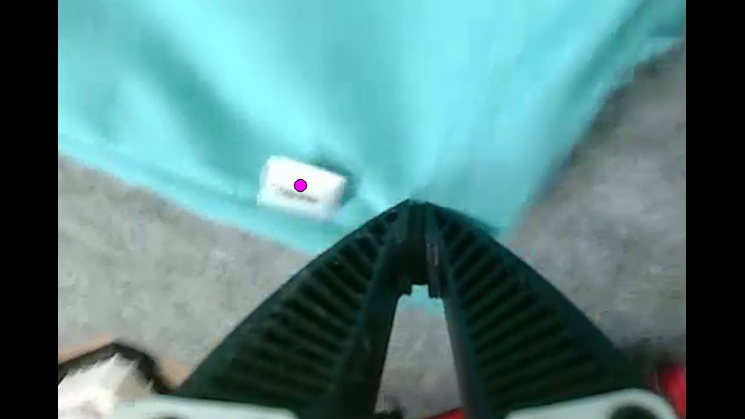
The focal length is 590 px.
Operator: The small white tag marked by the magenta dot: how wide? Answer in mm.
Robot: around 26 mm
